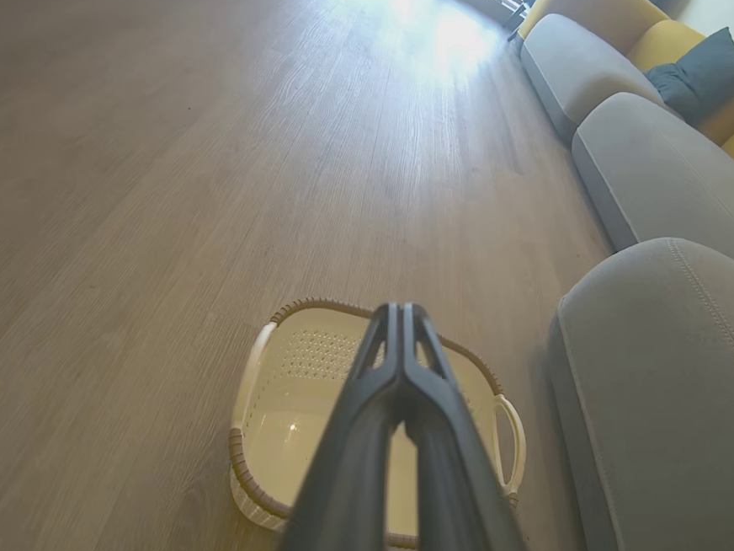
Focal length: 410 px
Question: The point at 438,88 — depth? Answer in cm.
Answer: 157.2 cm

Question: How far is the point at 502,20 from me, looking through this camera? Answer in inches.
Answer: 123.0 in

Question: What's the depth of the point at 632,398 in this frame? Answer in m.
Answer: 0.523 m

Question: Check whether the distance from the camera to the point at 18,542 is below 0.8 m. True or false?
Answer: true

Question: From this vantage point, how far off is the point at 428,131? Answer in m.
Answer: 1.286 m

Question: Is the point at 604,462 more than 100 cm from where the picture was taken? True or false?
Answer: false

